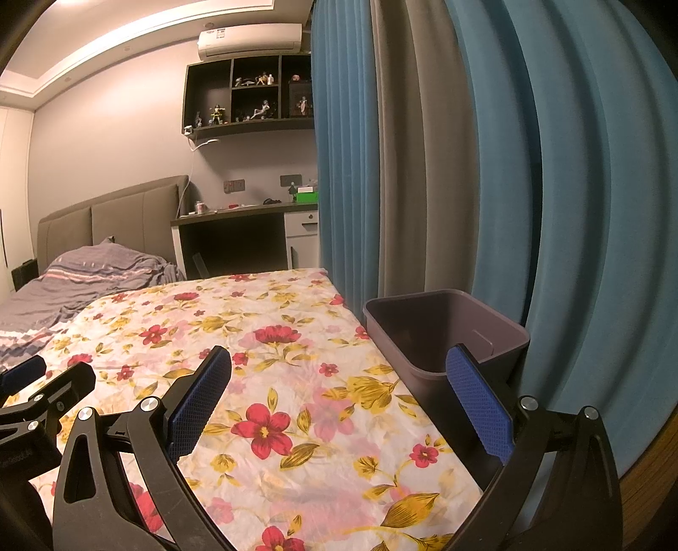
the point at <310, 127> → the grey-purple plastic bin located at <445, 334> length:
1.911 metres
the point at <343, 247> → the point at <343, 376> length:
0.802 metres
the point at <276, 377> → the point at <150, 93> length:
2.505 metres
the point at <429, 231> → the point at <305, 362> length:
0.369 metres
